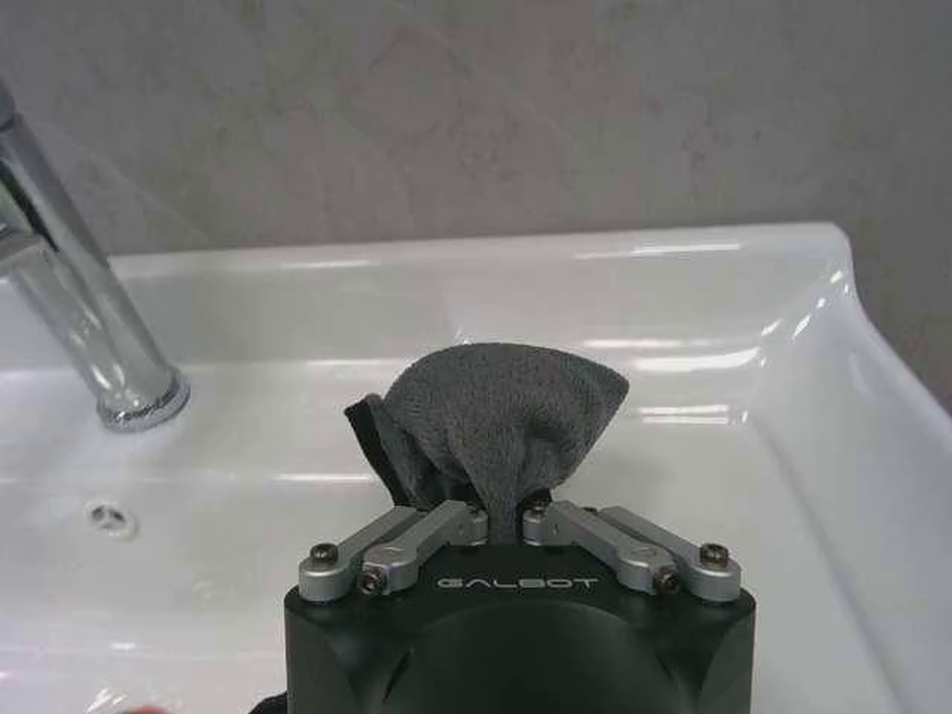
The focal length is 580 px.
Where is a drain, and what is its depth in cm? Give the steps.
Position in the image: (107, 516)
Edge pixels: (88, 519), (136, 519)
Size in pixels = 136 - 88 = 48 px
True size ≈ 2.7 cm
Distance = focal length * true size / size in pixels = 580 * 2.7 / 48 = 32.6 cm
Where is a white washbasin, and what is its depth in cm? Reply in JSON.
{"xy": [771, 435], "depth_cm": 28.7}
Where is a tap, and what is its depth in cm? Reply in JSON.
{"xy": [51, 256], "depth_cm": 26.9}
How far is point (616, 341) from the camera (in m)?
0.326
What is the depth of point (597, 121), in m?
0.298
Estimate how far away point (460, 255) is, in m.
0.333
